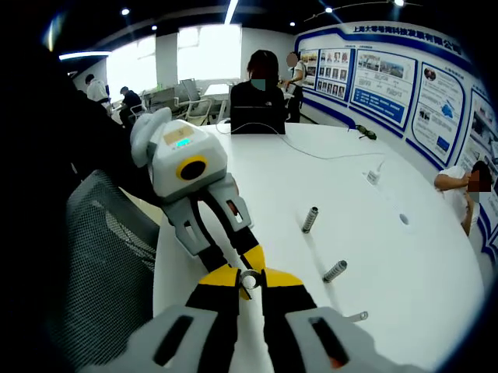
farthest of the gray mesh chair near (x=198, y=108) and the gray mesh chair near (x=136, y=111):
The gray mesh chair near (x=136, y=111)
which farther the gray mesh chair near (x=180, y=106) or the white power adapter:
The gray mesh chair
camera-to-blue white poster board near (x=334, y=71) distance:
218 cm
